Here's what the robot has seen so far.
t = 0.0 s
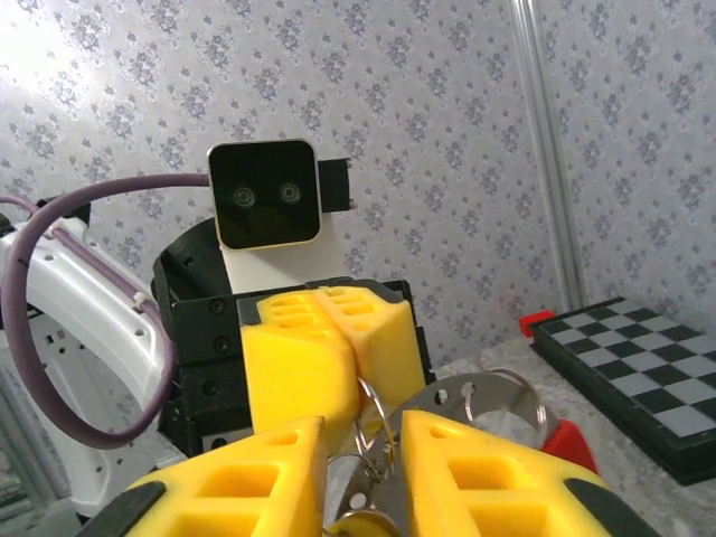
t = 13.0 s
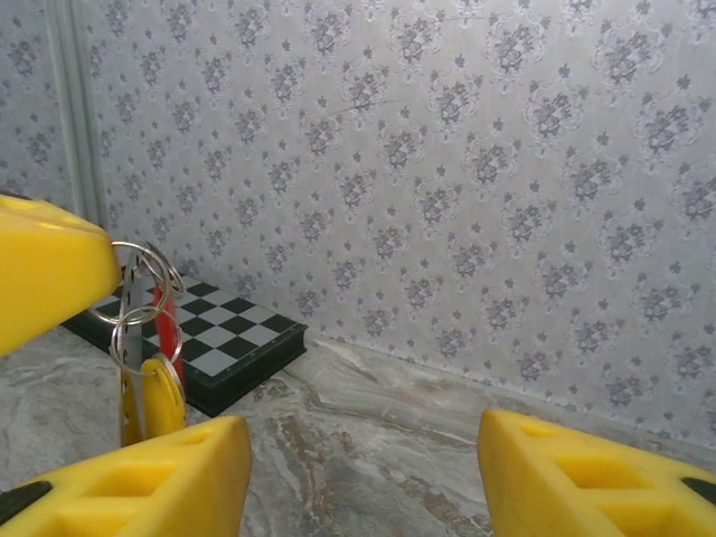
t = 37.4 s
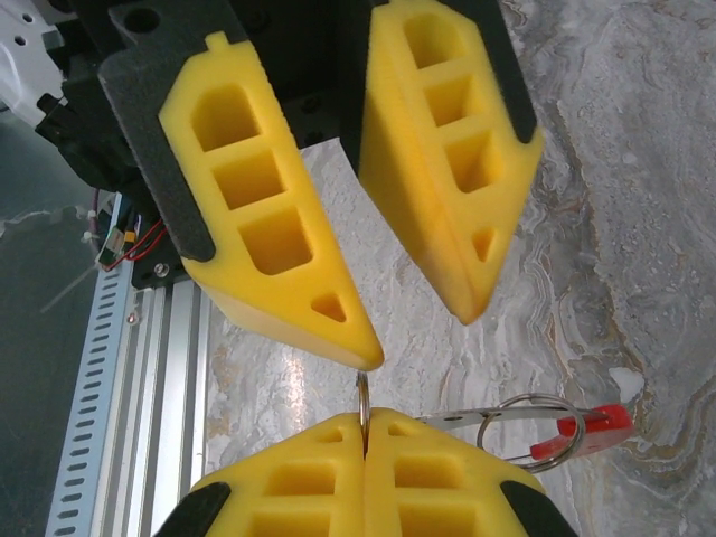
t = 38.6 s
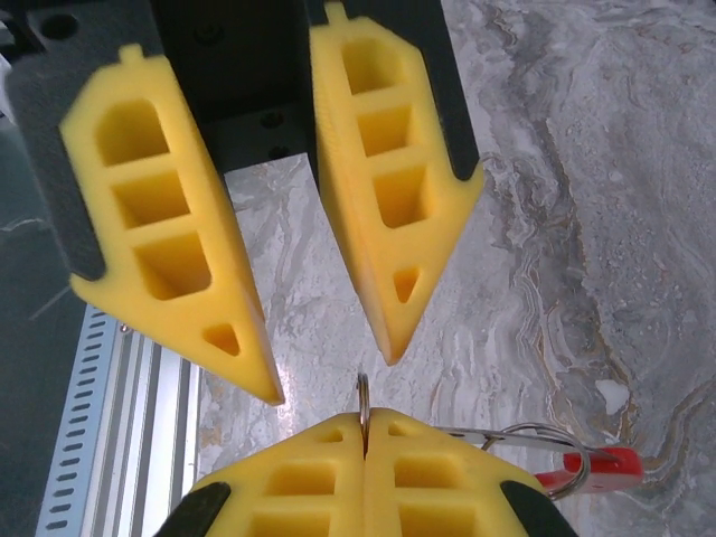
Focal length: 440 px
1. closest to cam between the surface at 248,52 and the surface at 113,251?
the surface at 113,251
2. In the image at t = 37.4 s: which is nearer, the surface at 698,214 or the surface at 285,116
the surface at 285,116
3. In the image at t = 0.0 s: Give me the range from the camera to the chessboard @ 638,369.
around 55.9cm
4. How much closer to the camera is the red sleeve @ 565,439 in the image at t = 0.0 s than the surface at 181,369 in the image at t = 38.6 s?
23.9cm
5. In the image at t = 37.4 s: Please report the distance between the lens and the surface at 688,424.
around 25.0cm
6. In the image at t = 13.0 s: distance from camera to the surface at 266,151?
around 64.6cm
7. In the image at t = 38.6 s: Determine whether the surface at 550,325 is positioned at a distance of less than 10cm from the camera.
no
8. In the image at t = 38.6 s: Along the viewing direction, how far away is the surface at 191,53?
around 9.7cm
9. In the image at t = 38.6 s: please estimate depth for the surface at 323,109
around 8.2cm
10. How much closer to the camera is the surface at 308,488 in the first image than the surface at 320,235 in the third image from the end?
58.7cm
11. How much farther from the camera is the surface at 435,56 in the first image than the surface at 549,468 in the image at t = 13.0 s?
69.5cm
